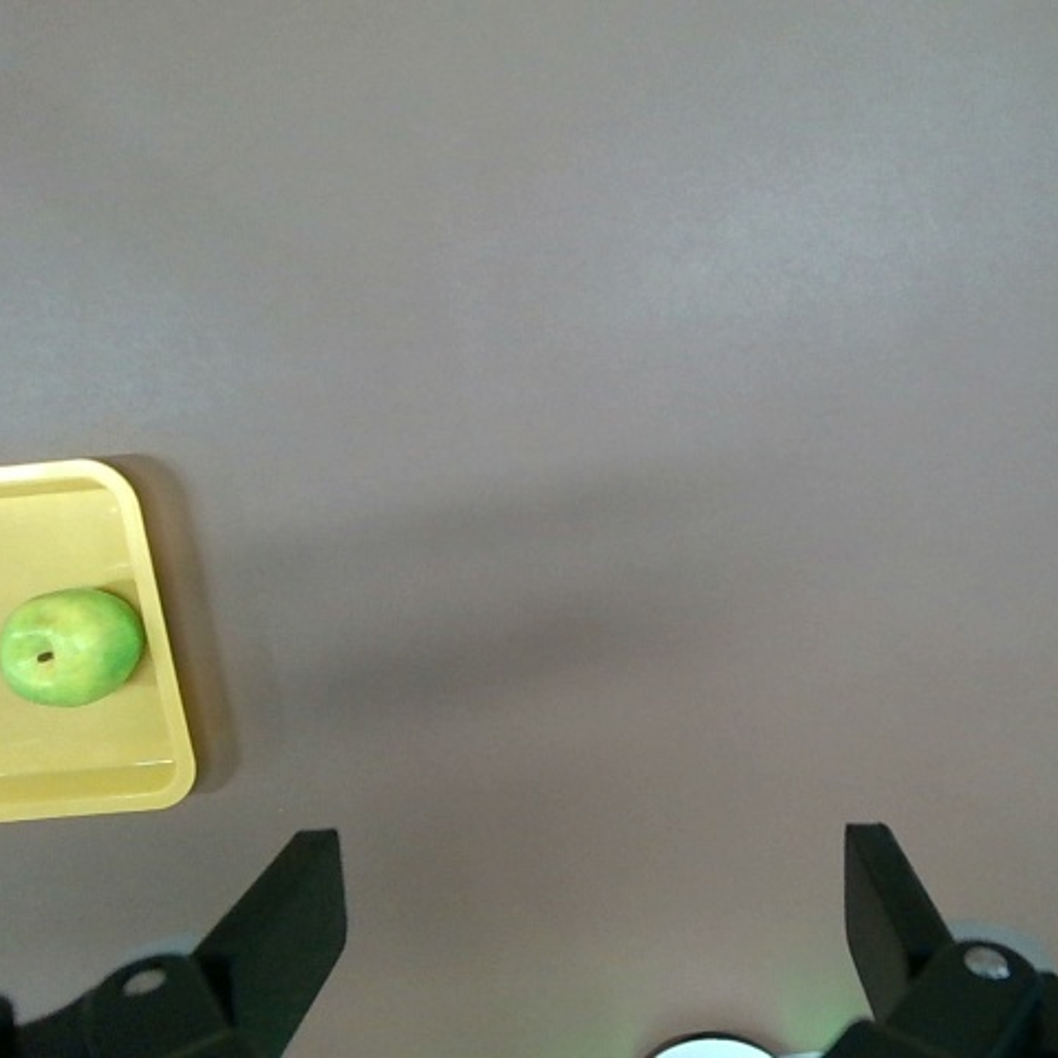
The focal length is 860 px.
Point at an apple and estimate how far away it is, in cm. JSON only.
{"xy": [69, 646], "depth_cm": 56.9}
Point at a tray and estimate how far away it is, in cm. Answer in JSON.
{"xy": [51, 783], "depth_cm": 65.1}
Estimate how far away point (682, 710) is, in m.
0.635
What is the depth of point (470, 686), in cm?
63.7
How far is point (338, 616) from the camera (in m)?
0.628
